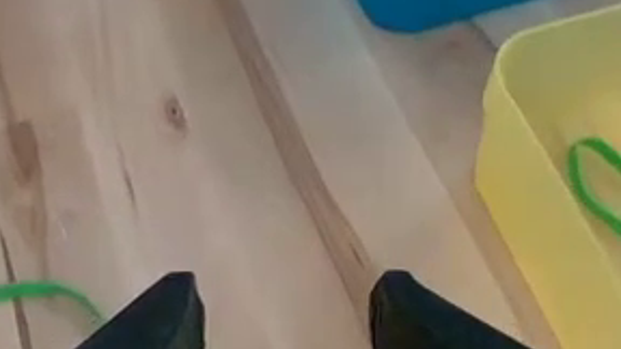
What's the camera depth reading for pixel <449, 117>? approx. 12.0 inches
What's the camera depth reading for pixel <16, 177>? approx. 11.2 inches
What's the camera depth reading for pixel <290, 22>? approx. 12.9 inches
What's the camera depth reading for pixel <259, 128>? approx. 11.8 inches
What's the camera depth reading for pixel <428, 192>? approx. 11.3 inches
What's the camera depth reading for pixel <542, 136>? approx. 11.8 inches
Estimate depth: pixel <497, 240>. approx. 11.0 inches
